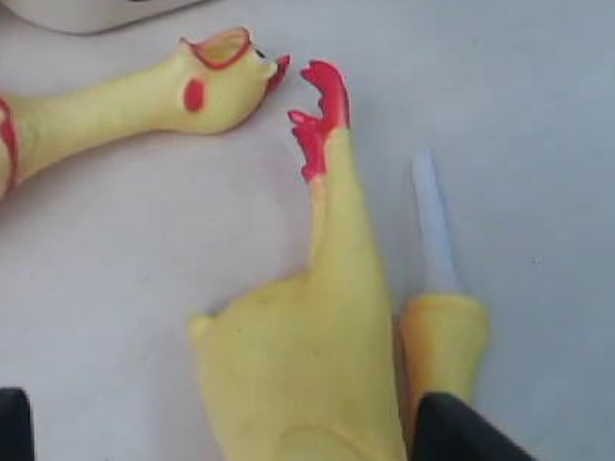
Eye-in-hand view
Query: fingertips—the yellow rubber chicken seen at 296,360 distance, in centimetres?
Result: 14.4 centimetres
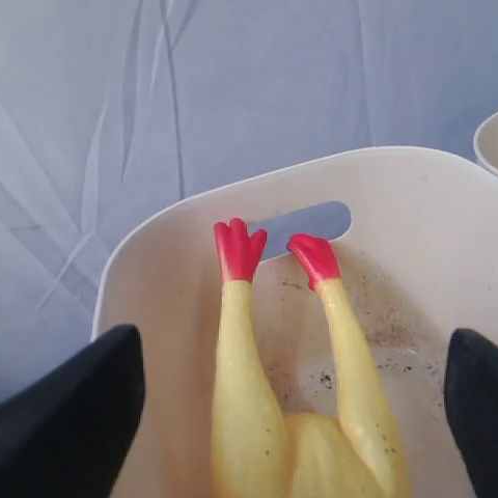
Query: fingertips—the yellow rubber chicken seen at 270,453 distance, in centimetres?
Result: 10.0 centimetres
